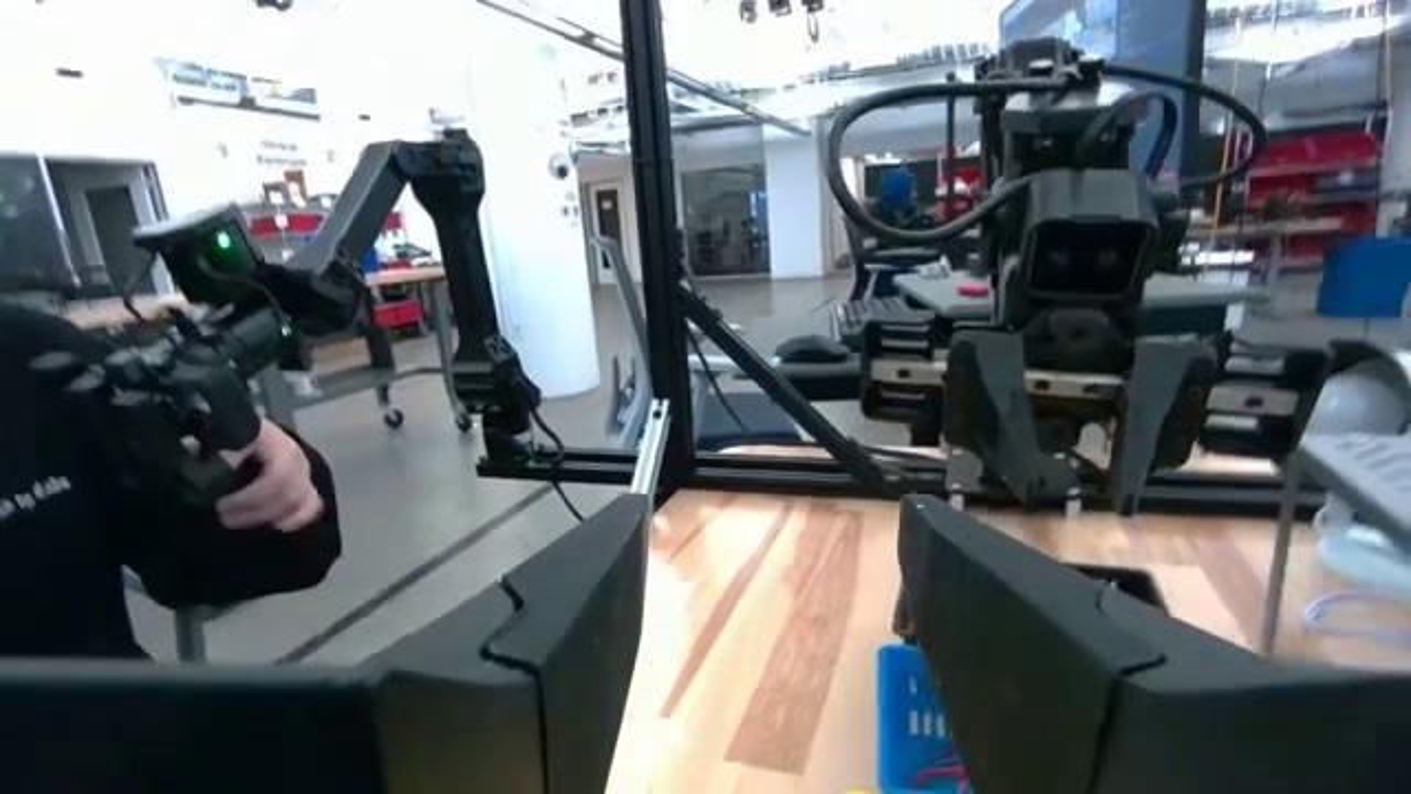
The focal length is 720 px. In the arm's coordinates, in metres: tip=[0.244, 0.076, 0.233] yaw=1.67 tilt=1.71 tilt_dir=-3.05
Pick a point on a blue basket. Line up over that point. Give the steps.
Blue basket: at (913, 737)
Where the gripper would land: below the image
Offset right in the image ~ 0.080 m
Offset up in the image ~ 0.203 m
Image right, in the arm's axes = (cos(yaw), sin(yaw)) = (cos(1.67), sin(1.67)) = (-0.099, 0.995)
Image up, in the arm's axes = (-sin(yaw), cos(yaw)) = (-0.995, -0.099)
Move = offset right * image right + offset up * image up = 0.080 * (-0.099, 0.995) + 0.203 * (-0.995, -0.099) = (-0.210, 0.060) m
Goal = tip + move = (0.244, 0.076) + (-0.210, 0.060) = (0.034, 0.136) m
Distance to move = sqrt((-0.210)**2 + 0.060**2) = 0.218 m
Lined up to begin with (within 0.02 m)? 0.218 >= 0.02, so no
